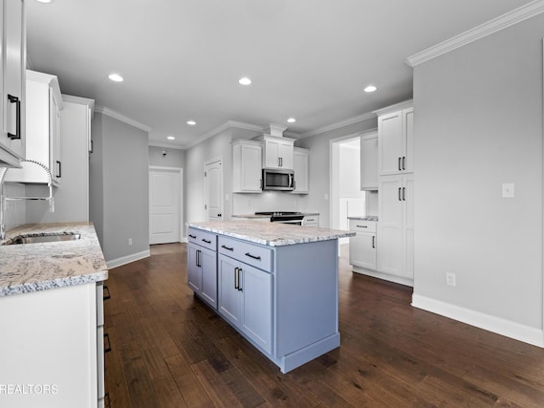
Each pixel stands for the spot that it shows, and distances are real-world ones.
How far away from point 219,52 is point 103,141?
2743mm

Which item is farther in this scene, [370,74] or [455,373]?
[370,74]

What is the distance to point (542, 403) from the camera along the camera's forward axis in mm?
1514

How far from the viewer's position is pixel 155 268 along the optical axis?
4527 mm

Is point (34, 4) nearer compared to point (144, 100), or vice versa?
point (34, 4)

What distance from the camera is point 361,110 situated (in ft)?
14.9

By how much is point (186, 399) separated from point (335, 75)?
3391mm

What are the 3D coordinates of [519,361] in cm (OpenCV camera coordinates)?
(173, 110, 190)

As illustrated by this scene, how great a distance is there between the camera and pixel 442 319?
2.59 m

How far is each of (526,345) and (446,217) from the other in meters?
1.14

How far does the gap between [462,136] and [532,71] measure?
0.64 m

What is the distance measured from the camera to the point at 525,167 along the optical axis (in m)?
2.17

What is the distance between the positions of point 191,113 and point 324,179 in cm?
278

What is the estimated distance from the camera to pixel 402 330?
2.41 meters

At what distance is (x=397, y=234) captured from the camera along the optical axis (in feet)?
12.0

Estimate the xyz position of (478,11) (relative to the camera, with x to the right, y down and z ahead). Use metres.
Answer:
(1.64, -1.52, 2.16)

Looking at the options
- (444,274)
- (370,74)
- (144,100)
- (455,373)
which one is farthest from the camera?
(144,100)

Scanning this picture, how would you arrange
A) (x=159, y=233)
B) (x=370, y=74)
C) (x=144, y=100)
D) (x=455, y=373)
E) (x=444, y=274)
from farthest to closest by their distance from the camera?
1. (x=159, y=233)
2. (x=144, y=100)
3. (x=370, y=74)
4. (x=444, y=274)
5. (x=455, y=373)

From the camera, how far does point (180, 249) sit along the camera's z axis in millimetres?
6233

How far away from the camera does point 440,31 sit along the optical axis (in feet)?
7.91

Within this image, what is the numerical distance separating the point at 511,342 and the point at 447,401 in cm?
112

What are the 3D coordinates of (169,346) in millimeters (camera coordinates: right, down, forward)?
(-797, 1114, 2184)
